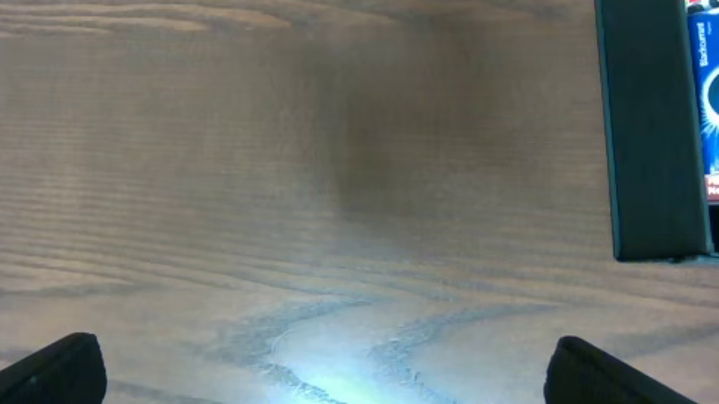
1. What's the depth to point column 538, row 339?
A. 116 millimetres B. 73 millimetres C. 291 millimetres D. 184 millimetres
C. 291 millimetres
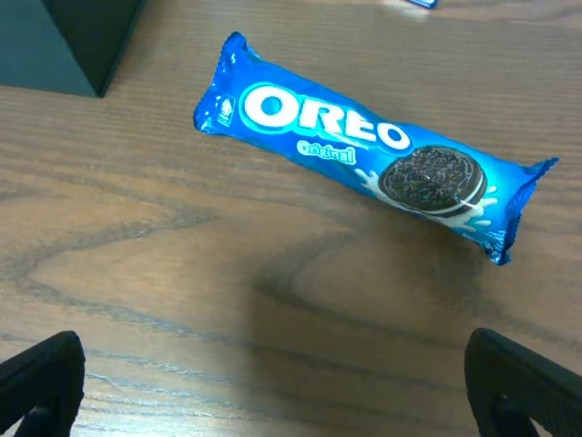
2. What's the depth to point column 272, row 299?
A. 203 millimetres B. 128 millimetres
A. 203 millimetres
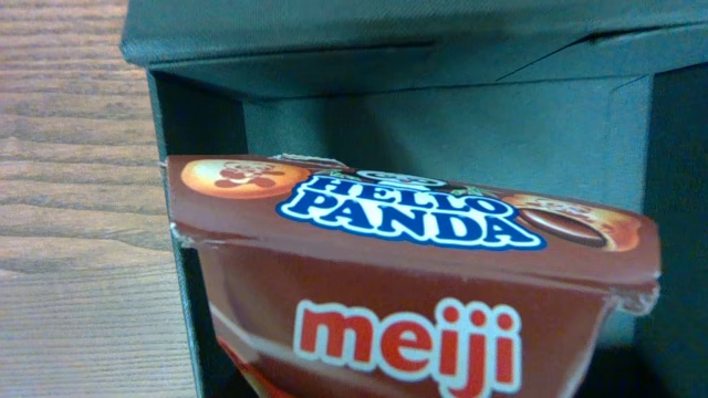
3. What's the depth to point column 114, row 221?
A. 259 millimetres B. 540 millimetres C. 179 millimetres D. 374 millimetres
C. 179 millimetres
